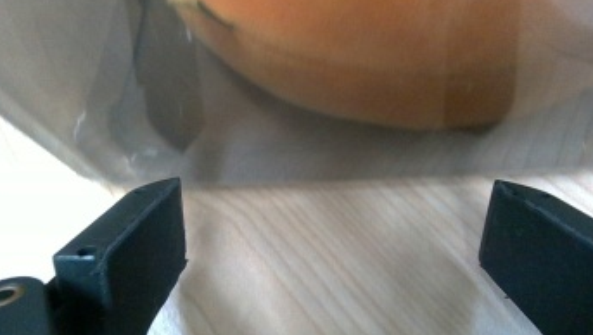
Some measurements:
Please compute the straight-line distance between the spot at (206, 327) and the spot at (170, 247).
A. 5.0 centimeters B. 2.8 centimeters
B.

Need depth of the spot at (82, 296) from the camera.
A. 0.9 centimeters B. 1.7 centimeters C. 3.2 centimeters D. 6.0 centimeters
D.

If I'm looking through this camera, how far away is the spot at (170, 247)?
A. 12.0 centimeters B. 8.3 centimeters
B.

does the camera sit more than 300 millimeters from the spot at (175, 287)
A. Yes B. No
B.

